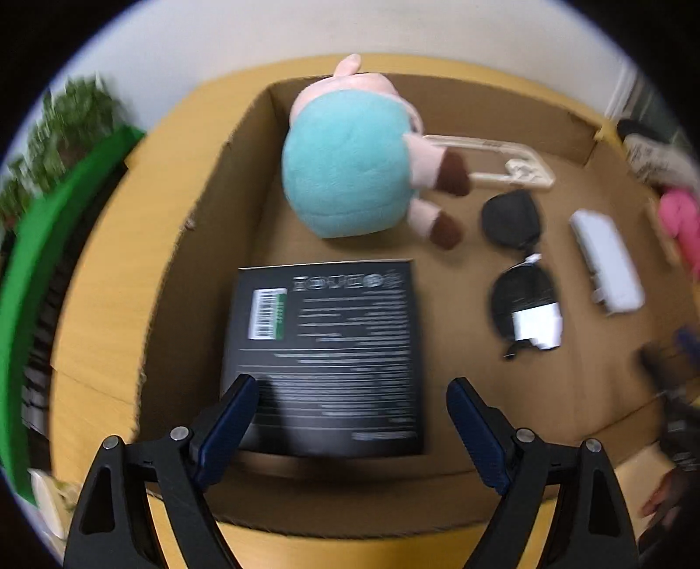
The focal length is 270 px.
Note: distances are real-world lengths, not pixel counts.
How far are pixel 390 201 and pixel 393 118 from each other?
0.192ft

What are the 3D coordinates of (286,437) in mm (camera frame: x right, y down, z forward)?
(-32, 67, 120)

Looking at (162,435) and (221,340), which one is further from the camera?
(221,340)

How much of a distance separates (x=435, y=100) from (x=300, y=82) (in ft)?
0.493

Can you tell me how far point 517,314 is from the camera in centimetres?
16.8

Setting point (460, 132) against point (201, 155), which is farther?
point (201, 155)

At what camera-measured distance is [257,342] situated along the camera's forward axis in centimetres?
14.3

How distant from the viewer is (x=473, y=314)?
7.44 inches

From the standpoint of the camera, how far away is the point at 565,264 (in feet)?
0.657

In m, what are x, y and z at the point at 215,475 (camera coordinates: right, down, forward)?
(-0.043, 0.055, 0.064)

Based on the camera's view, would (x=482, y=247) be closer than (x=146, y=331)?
No

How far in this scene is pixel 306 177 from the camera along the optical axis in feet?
0.493

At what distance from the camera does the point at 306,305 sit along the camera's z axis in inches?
5.89

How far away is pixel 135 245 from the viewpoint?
25.3cm

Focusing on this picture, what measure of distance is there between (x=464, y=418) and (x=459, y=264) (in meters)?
0.145

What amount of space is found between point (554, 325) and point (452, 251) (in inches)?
4.06

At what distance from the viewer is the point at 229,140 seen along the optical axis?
0.177 metres

